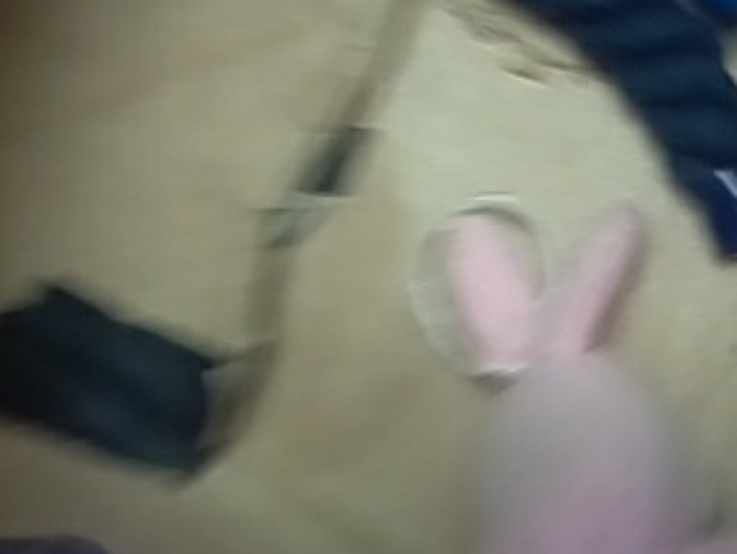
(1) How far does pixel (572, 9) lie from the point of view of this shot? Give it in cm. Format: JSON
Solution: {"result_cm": 16.0}
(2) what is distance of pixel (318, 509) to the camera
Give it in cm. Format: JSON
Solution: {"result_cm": 17.0}
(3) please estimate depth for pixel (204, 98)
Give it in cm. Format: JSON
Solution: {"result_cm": 18.3}
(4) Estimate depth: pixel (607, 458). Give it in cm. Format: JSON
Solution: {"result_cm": 13.2}
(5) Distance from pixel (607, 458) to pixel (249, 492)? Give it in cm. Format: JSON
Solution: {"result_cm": 6.9}
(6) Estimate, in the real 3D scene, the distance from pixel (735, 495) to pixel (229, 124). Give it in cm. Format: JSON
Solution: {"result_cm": 11.4}
